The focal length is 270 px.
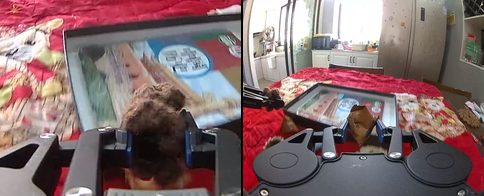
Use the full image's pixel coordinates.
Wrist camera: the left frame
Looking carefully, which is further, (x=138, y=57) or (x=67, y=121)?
(x=138, y=57)

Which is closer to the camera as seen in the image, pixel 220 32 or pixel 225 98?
pixel 225 98

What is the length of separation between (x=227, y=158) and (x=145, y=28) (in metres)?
0.341

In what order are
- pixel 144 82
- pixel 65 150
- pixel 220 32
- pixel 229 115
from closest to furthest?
pixel 65 150 < pixel 229 115 < pixel 144 82 < pixel 220 32

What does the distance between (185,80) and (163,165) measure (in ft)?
0.740

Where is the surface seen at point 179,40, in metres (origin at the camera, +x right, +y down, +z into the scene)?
(0.093, -0.090, 0.407)

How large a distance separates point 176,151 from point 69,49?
0.921 ft

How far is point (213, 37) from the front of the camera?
41.7cm

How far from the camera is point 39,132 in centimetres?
27.4

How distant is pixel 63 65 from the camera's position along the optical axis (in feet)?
1.201

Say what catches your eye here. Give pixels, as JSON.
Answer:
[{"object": "fuzzy brown hair tie", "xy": [156, 112]}]

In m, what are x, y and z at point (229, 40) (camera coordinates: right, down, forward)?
(0.180, -0.092, 0.408)

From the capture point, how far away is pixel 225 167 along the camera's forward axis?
0.075 m

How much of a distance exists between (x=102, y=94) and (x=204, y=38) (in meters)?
0.205

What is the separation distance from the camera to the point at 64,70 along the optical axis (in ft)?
1.172

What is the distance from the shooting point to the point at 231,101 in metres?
0.306

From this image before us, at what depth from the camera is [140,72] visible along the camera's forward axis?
34.7 centimetres

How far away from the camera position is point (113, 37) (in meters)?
0.387
